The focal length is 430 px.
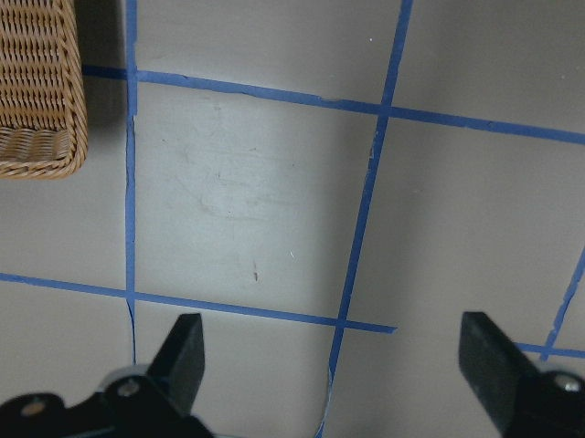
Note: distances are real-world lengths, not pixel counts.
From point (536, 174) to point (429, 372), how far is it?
255 mm

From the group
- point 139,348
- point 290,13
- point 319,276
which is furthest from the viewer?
point 139,348

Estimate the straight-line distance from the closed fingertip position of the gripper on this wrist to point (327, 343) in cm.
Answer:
35.5

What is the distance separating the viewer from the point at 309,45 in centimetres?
38.7

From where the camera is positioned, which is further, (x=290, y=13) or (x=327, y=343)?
(x=327, y=343)

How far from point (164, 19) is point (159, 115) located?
0.281 feet

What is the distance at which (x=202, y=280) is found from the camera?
47.4 centimetres

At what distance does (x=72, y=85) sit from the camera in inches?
13.46

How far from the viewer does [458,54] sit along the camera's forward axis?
385 mm

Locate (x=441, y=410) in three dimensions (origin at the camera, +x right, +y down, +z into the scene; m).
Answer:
(0.174, 0.237, 0.525)

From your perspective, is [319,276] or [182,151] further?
[319,276]

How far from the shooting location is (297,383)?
518mm

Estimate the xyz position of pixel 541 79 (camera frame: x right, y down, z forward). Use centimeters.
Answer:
(22.1, -12.6, 39.0)

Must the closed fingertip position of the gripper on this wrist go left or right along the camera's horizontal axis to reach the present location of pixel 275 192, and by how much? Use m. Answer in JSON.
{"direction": "left", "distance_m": 0.036}

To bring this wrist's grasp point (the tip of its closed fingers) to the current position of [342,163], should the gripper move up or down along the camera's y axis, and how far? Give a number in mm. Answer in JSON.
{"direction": "up", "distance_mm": 92}

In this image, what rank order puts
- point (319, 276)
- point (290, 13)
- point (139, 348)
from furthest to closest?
point (139, 348), point (319, 276), point (290, 13)

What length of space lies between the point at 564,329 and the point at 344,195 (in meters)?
0.298

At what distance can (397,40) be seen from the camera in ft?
1.256

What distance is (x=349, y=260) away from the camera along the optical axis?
0.459 meters

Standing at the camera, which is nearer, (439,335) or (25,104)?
(25,104)

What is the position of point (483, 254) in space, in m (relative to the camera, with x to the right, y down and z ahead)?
(0.194, 0.039, 0.452)

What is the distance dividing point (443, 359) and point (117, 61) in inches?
18.51

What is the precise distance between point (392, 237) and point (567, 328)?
231 mm

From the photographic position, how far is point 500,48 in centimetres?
38.3

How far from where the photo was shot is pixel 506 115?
15.84 inches

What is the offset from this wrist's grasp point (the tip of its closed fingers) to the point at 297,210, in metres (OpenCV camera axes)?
(-0.014, -0.046, 0.283)

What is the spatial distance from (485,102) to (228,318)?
352 millimetres
